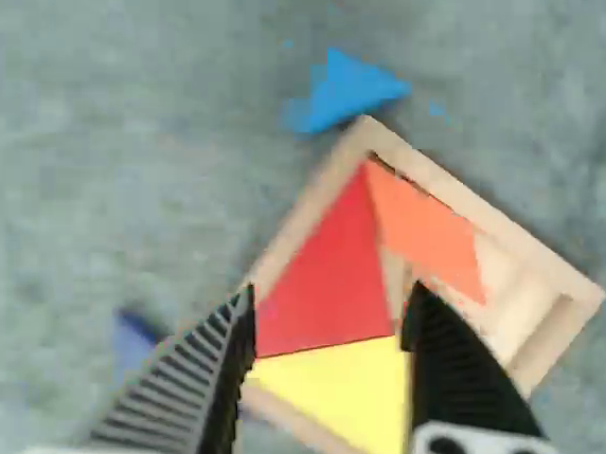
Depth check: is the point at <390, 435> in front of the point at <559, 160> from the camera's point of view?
No.
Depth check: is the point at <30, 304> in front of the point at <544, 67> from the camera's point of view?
No.
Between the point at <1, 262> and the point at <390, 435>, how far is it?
0.155 meters.
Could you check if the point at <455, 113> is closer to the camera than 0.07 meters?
No.
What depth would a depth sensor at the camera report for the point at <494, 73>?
0.149 meters.
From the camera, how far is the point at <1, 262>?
0.164 meters.
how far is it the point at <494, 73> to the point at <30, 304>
0.172 meters.
